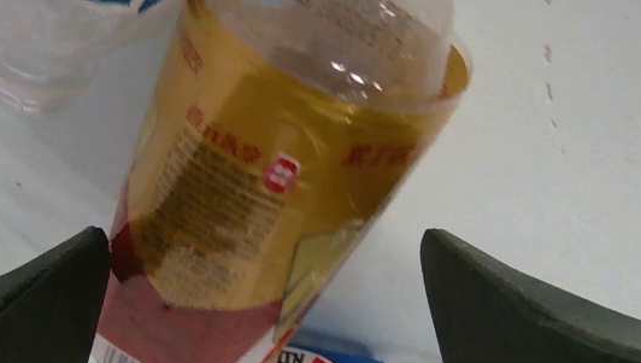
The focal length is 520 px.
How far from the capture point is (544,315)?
0.286ft

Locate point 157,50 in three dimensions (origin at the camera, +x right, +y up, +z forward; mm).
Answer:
(-54, 44, 167)

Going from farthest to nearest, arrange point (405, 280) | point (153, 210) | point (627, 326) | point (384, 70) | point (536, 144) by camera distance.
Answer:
point (405, 280)
point (536, 144)
point (153, 210)
point (384, 70)
point (627, 326)

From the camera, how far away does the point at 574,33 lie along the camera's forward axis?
5.34 inches

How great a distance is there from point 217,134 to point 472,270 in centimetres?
6.1

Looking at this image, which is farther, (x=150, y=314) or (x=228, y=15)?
(x=150, y=314)

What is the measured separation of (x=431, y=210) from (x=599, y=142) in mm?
53

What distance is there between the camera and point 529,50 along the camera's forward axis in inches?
5.54

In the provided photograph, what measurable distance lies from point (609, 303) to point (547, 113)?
7.8cm

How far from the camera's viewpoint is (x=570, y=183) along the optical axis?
16.1cm

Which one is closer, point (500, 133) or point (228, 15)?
point (228, 15)

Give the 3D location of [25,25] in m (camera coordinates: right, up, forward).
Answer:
(-0.059, 0.031, 0.098)

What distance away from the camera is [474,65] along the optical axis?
0.480 ft

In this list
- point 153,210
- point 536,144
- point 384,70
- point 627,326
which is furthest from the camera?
point 536,144

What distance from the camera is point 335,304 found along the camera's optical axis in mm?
221

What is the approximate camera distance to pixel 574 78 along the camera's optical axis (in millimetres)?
142

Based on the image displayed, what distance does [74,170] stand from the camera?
21.2 centimetres

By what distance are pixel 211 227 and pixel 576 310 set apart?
75mm

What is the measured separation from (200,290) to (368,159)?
5.7 centimetres

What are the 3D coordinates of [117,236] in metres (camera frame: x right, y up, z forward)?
(-0.056, -0.015, 0.139)

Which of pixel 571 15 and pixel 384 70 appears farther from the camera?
pixel 571 15

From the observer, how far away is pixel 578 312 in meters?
0.088

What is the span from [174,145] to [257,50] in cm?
3.2
